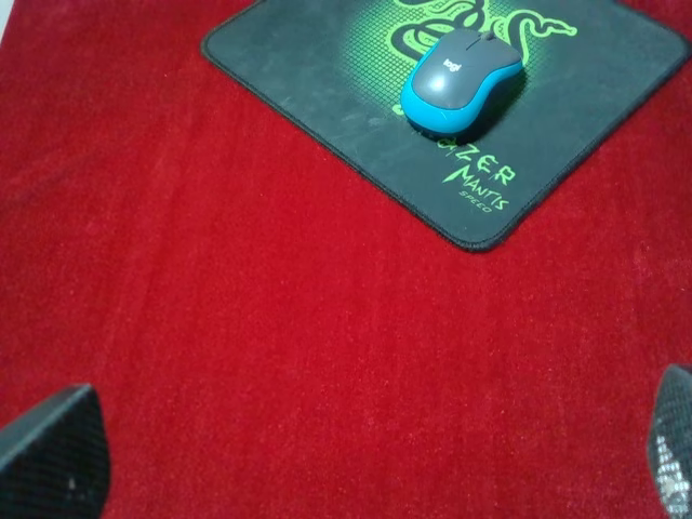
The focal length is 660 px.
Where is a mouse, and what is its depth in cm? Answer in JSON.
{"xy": [458, 75], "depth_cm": 42.0}
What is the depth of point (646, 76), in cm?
46.1
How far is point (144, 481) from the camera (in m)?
0.338
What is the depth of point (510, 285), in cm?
38.5
